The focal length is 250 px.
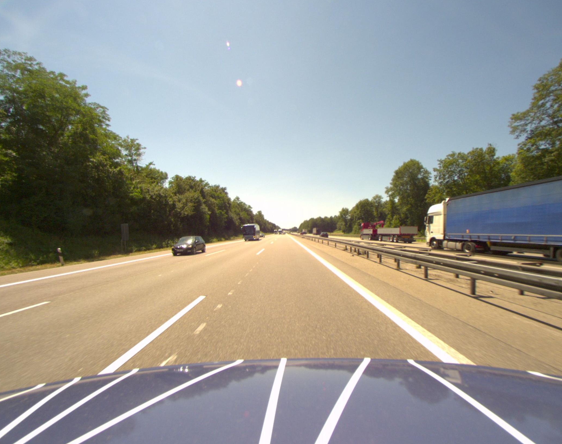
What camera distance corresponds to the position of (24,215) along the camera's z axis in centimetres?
1875

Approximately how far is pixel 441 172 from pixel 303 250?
62294 millimetres

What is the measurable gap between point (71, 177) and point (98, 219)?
4.67 meters

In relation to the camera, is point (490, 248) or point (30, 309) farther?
point (490, 248)

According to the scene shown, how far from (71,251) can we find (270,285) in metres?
19.2

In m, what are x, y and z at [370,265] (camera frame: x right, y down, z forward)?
(4.08, 2.04, 11.15)

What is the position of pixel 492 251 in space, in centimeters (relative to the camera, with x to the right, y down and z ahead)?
(1247, 178, 1434)

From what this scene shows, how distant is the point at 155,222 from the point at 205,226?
2203 centimetres

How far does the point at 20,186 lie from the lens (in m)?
18.7

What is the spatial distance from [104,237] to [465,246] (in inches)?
1222

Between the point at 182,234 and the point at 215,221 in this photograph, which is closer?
the point at 182,234

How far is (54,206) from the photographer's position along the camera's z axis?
1969cm

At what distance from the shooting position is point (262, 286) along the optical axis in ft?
24.3

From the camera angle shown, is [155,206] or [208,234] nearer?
[155,206]

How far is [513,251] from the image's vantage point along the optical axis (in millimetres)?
13399

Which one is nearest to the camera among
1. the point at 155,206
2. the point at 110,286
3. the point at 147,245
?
the point at 110,286

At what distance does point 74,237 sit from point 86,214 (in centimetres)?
241

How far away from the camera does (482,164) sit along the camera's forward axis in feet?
198

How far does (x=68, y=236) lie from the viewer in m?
20.4

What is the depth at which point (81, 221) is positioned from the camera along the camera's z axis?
21.9 metres

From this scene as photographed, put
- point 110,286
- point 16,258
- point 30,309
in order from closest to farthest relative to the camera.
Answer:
point 30,309
point 110,286
point 16,258

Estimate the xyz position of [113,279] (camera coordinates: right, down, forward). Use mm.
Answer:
(-6587, 2289, 9624)

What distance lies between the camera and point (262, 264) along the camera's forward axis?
12.4 metres
